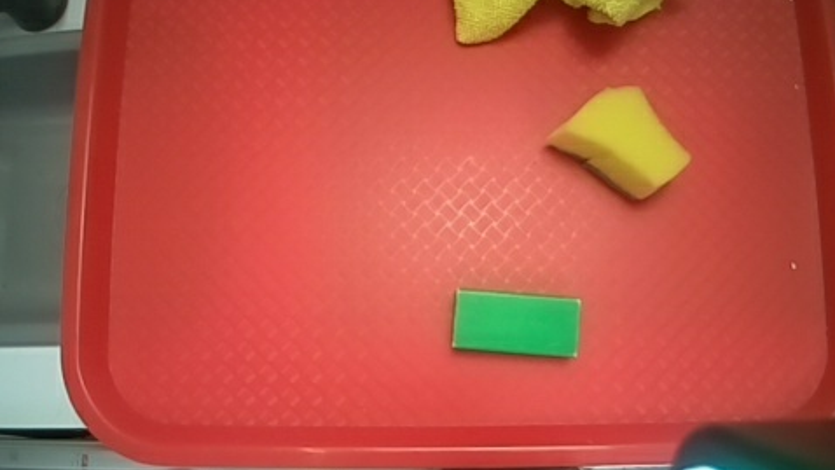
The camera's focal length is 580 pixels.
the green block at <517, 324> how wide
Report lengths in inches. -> 1.2
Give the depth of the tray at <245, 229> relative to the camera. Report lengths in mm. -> 298
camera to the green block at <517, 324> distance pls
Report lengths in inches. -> 11.2
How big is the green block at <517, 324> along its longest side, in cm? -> 6.3
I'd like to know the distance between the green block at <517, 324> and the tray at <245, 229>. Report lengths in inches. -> 5.9
